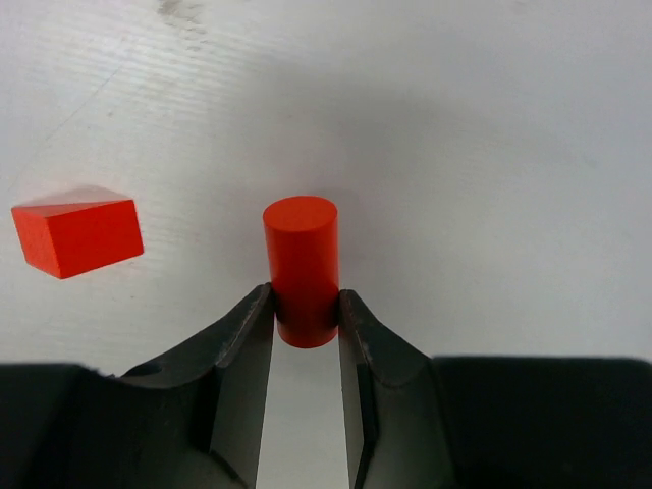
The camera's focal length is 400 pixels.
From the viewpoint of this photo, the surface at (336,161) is 0.176 m away.
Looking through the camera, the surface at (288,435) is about 0.224 m away.
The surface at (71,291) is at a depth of 0.177 m.
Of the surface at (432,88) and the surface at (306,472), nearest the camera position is the surface at (432,88).
